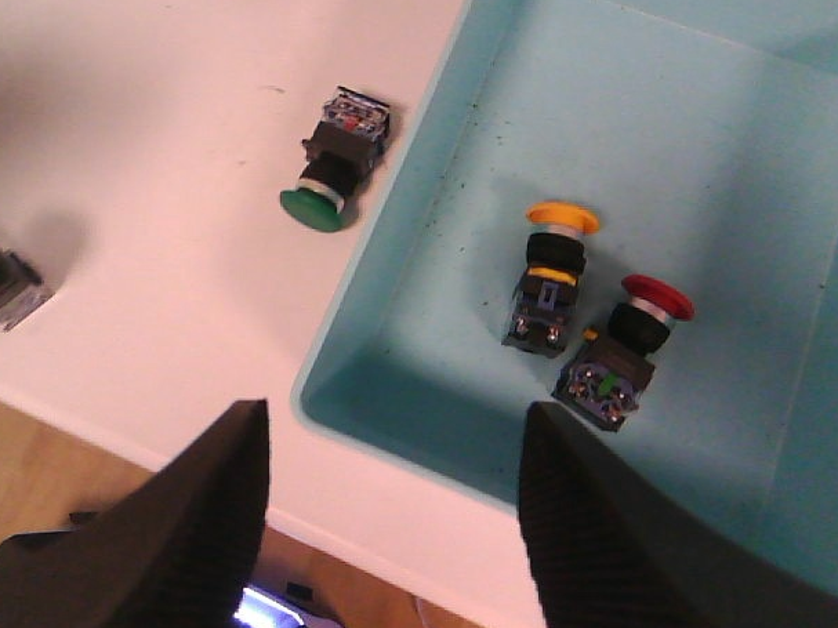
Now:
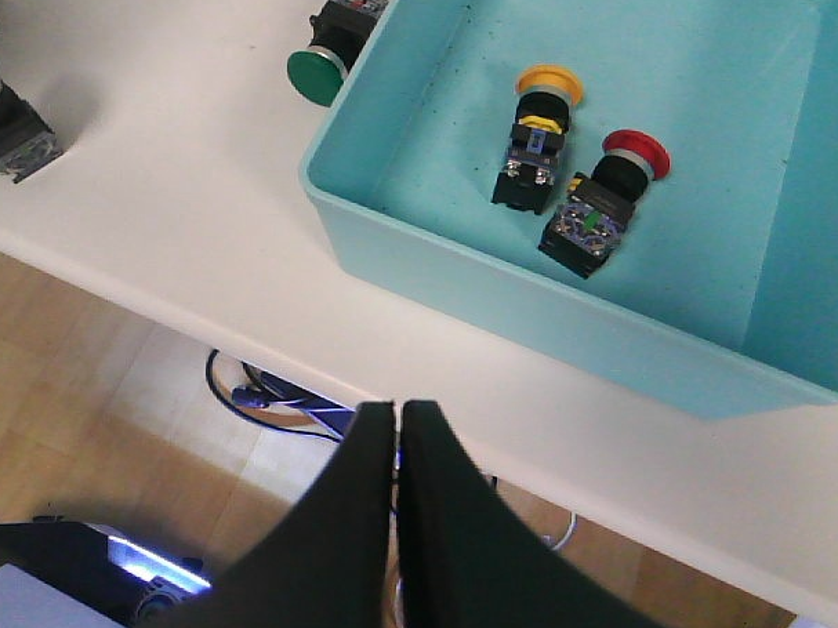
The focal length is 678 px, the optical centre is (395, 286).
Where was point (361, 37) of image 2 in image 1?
[355, 166]
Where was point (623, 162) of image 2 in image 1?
[641, 314]
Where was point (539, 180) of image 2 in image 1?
[551, 337]
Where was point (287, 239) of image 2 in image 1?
[287, 390]
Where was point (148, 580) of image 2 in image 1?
hidden
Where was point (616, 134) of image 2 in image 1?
[634, 279]
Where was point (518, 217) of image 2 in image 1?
[530, 360]
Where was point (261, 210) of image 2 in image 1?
[259, 357]
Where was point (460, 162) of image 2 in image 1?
[467, 295]
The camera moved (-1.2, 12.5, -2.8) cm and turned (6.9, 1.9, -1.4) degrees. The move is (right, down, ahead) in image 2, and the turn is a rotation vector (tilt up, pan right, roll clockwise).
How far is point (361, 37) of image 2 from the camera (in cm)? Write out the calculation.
Same point in image 1: (355, 166)
Lens distortion: small
Corrected for the turn = (355, 166) rotated by (-6.9, -1.9, 1.4) degrees = (335, 247)
Disparity in y = 247 − 37 = 210 px
Pixels from centre = 247 − 286 = -39 px
Depth = (focal length × move down − pixels from centre × move ahead) / disparity = (678 × 12.5 − (-39) × (-2.8)) / 210 = (8475 − 109.2) / 210 = 8365.8 / 210 = 39.8 cm
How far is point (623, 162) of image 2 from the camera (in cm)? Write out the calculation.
Same point in image 1: (641, 314)
Lens distortion: small
Corrected for the turn = (641, 314) rotated by (-6.9, -1.9, 1.4) degrees = (617, 402)
Disparity in y = 402 − 162 = 240 px
Pixels from centre = 402 − 286 = 116 px
Depth = (focal length × move down − pixels from centre × move ahead) / disparity = (678 × 12.5 − 116 × (-2.8)) / 240 = (8475 − (-324.8)) / 240 = 8799.8 / 240 = 36.7 cm
